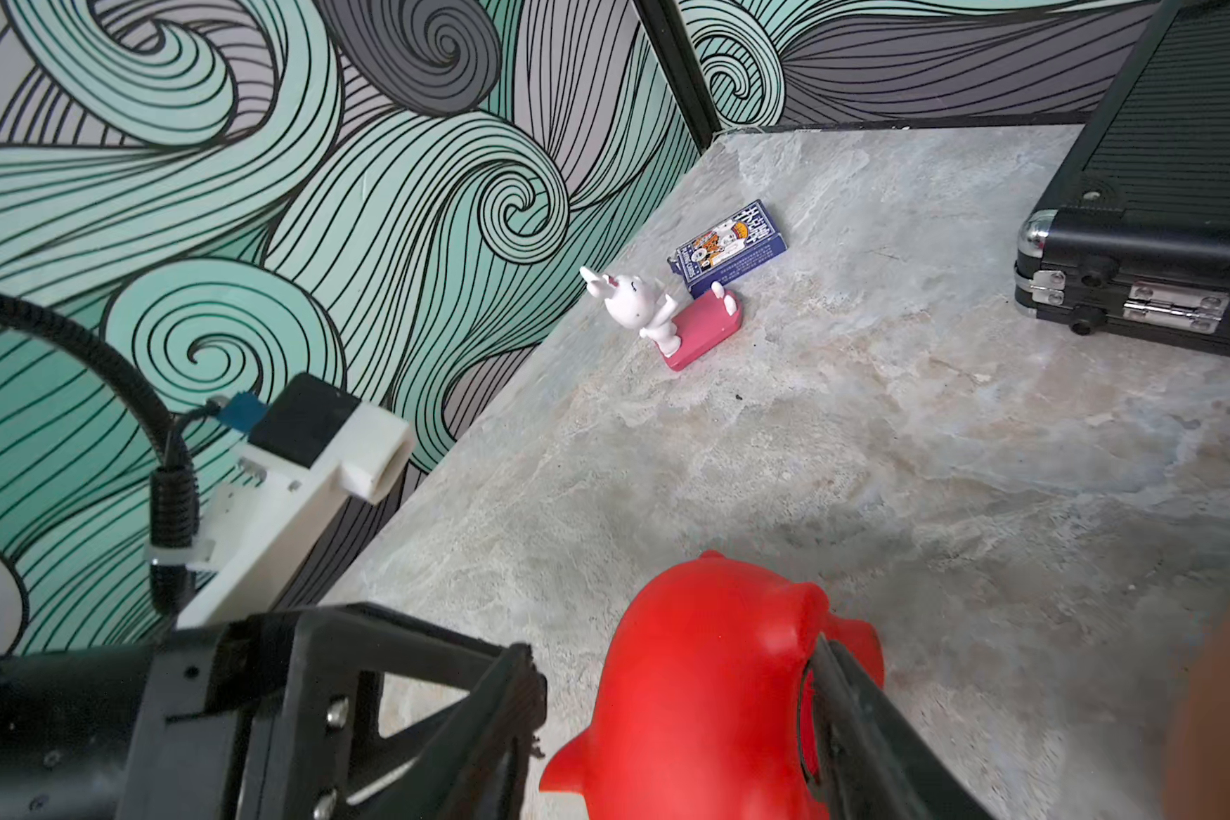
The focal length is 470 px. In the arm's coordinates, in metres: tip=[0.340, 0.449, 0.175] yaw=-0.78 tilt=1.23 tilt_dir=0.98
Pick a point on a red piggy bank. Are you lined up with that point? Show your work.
Red piggy bank: pixel (706, 697)
Spot straight below the gripper: (768, 726)
Gap right in the picture: about -0.018 m
Gap up in the picture: about 0.008 m
Picture right, in the arm's axes = (cos(yaw), sin(yaw)) = (cos(-0.78), sin(-0.78)) = (0.711, -0.703)
Picture up, in the arm's axes = (-sin(yaw), cos(yaw)) = (0.703, 0.711)
Move = gap right * picture right + gap up * picture up = -0.018 * (0.711, -0.703) + 0.008 * (0.703, 0.711) = (-0.007, 0.018) m
Goal = tip + move = (0.340, 0.449) + (-0.007, 0.018) = (0.333, 0.467) m
Distance to move = sqrt((-0.007)^2 + 0.018^2) = 0.019 m
Lined up (within 0.02 m)? 0.019 < 0.02, so yes
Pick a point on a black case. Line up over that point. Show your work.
Black case: pixel (1181, 199)
Spot straight below the gripper: (768, 726)
Gap right in the picture: about 0.205 m
Gap up in the picture: about 0.179 m
Picture right, in the arm's axes = (cos(yaw), sin(yaw)) = (cos(-0.78), sin(-0.78)) = (0.711, -0.703)
Picture up, in the arm's axes = (-sin(yaw), cos(yaw)) = (0.703, 0.711)
Move = gap right * picture right + gap up * picture up = 0.205 * (0.711, -0.703) + 0.179 * (0.703, 0.711) = (0.272, -0.017) m
Goal = tip + move = (0.340, 0.449) + (0.272, -0.017) = (0.612, 0.432) m
Distance to move = sqrt(0.272^2 + (-0.017)^2) = 0.273 m
Lined up to begin with (within 0.02 m)? 0.273 >= 0.02, so no
